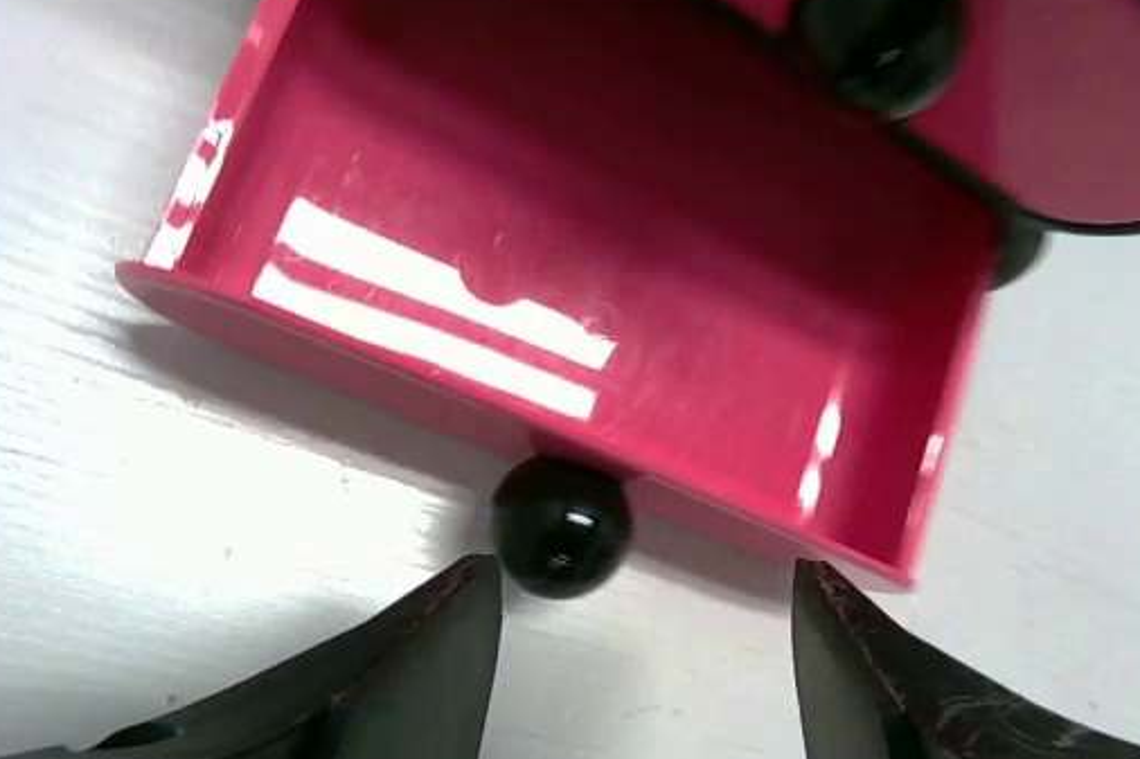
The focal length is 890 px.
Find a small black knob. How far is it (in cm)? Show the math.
Pixel: (559, 514)
Endpoints: (494, 513), (627, 546)
Span in pixels = sqrt((627 - 494)^2 + (546 - 513)^2) = 137 px
Physical span: about 2.8 cm
Distance = focal length * physical span / span in pixels = 890 * 2.8 / 137 = 18.2 cm
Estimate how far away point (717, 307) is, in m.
0.230
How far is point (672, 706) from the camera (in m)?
0.223
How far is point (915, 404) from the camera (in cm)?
23.0
